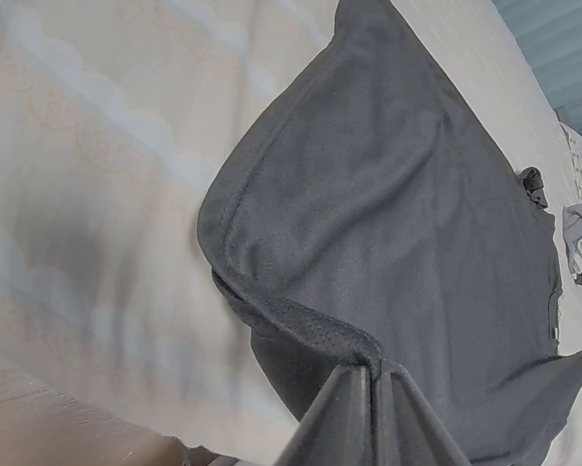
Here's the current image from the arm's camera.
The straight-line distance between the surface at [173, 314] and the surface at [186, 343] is 0.6in.
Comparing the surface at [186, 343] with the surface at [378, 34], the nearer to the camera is the surface at [186, 343].
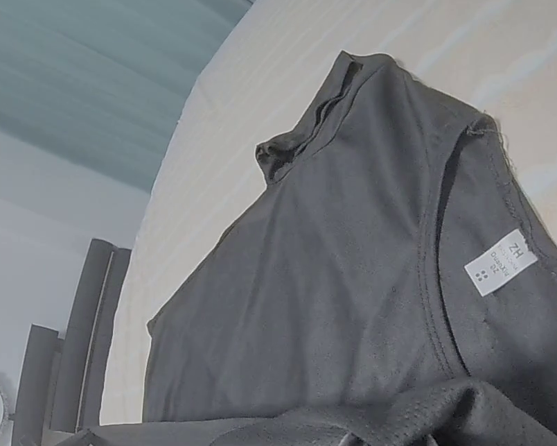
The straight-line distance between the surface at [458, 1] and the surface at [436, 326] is 10.5in.
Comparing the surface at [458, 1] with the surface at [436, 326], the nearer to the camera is the surface at [436, 326].
